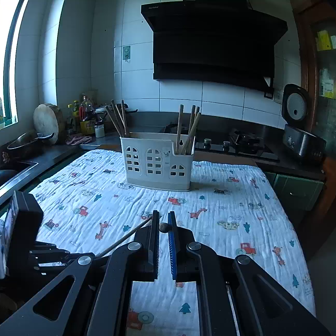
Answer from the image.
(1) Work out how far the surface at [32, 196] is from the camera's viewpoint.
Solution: About 12.7 cm from the camera.
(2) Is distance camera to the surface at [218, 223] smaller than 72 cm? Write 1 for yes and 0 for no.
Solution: 1
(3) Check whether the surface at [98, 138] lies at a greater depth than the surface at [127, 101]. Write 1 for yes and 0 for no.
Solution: 0
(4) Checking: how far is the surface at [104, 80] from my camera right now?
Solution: Approximately 117.0 cm.
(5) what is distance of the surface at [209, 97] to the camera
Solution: 109.0 cm from the camera.
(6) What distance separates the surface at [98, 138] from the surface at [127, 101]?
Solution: 47.9 cm
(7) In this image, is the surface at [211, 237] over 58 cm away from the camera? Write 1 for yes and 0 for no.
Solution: 0
